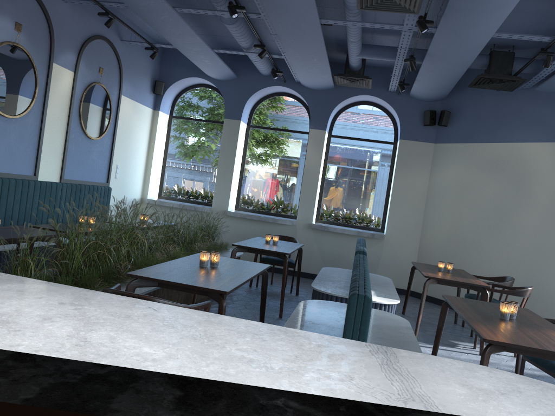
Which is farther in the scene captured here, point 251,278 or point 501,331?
point 251,278

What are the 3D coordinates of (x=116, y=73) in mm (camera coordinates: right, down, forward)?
(-2577, -2152, 7681)

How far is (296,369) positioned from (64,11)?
6.72 metres

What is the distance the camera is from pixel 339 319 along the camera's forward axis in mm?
3991

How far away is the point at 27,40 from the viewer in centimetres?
568

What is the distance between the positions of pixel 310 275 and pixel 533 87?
15.2 feet

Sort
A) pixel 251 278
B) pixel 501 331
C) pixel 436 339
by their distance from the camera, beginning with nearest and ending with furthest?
pixel 501 331, pixel 251 278, pixel 436 339

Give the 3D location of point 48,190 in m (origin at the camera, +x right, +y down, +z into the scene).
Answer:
(-3.02, -0.23, 6.34)

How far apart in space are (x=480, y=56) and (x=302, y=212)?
12.5 feet

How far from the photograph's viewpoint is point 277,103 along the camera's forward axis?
928cm

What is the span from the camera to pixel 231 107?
29.3ft

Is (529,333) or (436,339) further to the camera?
(436,339)

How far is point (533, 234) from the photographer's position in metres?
6.78

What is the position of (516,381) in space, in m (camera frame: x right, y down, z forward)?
(0.47, 0.34, 0.95)

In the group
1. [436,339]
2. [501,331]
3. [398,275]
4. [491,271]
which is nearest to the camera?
[501,331]

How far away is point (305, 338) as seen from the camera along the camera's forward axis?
3.38 ft

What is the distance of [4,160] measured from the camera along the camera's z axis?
559 centimetres

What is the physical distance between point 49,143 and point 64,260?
3531 mm

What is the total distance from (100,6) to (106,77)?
59.1 inches

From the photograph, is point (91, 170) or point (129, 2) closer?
point (129, 2)

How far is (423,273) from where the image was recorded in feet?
18.1

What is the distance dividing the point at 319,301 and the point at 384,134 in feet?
16.9

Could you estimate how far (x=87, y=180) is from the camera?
7.33 m
